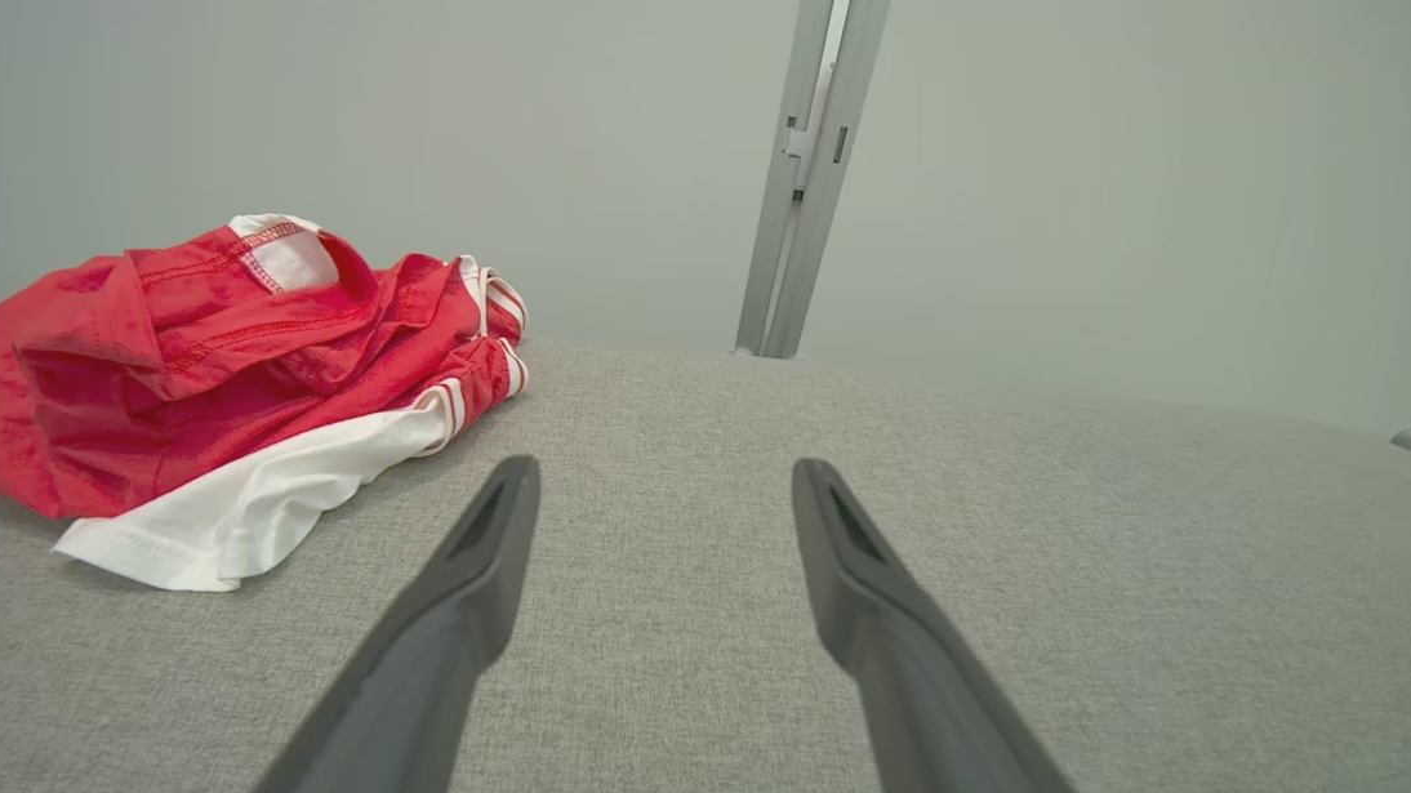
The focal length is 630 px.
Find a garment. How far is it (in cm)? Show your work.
Location: (208, 374)
Edges: (141, 250), (323, 512)
Size in the image = sqrt((323 - 141)^2 + (512 - 250)^2) = 319 px
True size: about 13.4 cm
Distance = focal length * true size / size in the image = 630 * 13.4 / 319 = 26.5 cm
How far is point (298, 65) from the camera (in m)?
0.615
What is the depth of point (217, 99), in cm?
62.9
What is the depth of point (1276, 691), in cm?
23.7
